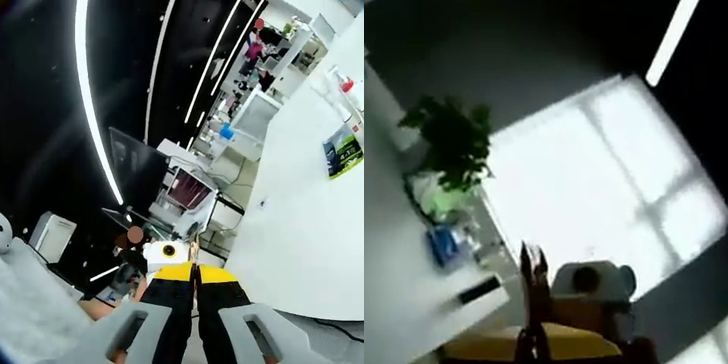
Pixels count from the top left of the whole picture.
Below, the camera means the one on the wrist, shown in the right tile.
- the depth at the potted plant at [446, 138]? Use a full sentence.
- In this image, the depth of the potted plant at [446, 138] is roughly 4 ft.
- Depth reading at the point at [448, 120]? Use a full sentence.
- Looking through the camera, the point at [448, 120] is about 4 ft away.
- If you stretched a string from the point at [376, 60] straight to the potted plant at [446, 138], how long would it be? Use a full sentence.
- Going straight from the point at [376, 60] to the potted plant at [446, 138] covers 8 ft.
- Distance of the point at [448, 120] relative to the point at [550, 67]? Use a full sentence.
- The direct distance between the point at [550, 67] and the point at [448, 120] works out to 7 ft.
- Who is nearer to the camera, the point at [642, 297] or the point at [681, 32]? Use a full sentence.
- Between the point at [642, 297] and the point at [681, 32], the one that comes first in depth is the point at [681, 32].
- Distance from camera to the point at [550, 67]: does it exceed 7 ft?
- yes
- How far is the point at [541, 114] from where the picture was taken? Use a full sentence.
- Along the camera's viewing axis, the point at [541, 114] is 9 ft out.
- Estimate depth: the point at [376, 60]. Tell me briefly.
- The point at [376, 60] sits 9 ft from the camera.
